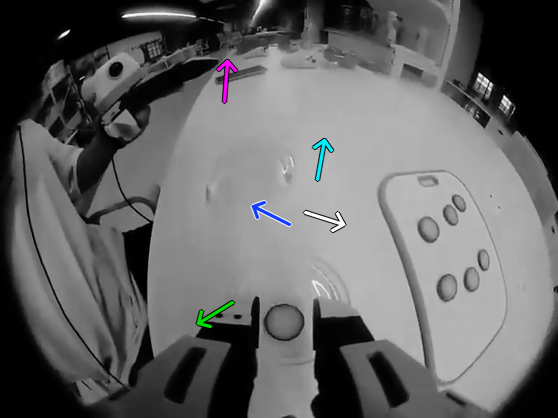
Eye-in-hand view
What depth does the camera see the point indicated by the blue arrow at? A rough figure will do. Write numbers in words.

One hundred ninety-three millimetres

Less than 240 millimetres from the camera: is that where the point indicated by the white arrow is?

Yes

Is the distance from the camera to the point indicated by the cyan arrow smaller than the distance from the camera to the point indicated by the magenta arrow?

Yes

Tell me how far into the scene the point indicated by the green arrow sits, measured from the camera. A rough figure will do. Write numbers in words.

One hundred twenty-eight millimetres

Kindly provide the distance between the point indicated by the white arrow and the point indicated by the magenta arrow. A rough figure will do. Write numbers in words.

Nine hundred forty-eight millimetres

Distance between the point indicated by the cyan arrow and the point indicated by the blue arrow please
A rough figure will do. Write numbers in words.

One hundred forty-seven millimetres

